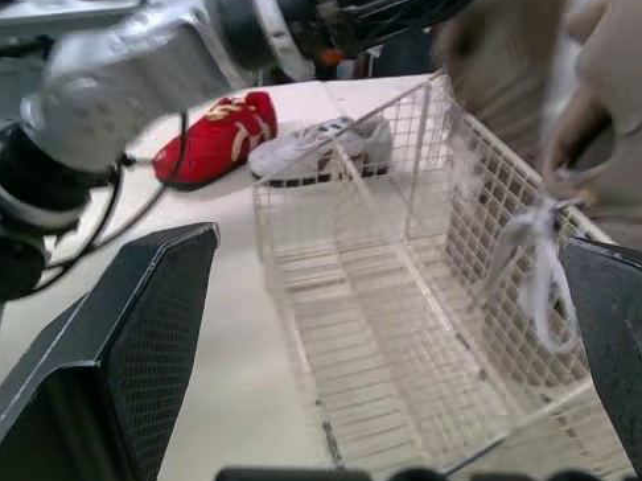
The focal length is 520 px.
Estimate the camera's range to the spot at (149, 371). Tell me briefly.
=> Depth: 0.074 metres.
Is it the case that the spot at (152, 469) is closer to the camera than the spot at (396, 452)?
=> Yes
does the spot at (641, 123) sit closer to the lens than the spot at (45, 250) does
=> Yes
